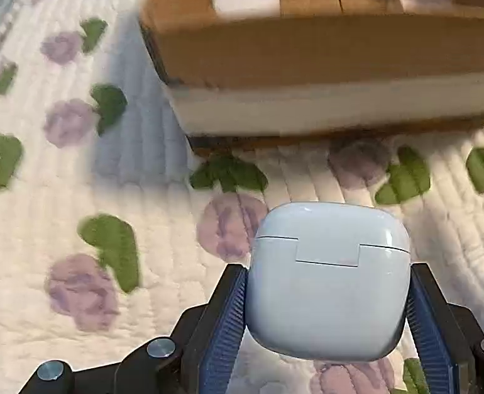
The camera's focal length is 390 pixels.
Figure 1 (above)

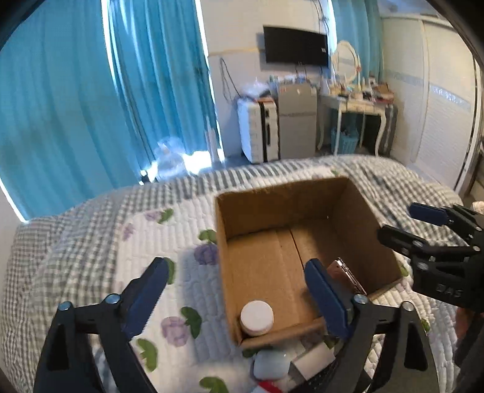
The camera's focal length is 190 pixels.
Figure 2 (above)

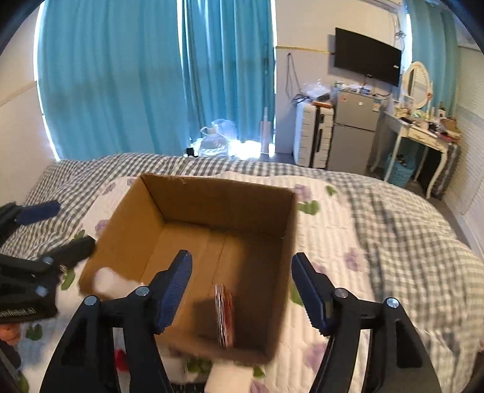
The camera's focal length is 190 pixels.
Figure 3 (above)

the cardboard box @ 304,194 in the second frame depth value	28.8 centimetres
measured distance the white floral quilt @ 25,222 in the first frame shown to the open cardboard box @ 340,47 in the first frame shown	19.9 centimetres
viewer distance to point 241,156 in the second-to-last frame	213.6 centimetres
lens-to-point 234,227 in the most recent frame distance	29.8 centimetres
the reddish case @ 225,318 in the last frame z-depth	16.3 centimetres
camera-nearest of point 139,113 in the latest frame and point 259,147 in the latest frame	Point 139,113 in the latest frame
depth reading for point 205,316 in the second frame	23.4 centimetres
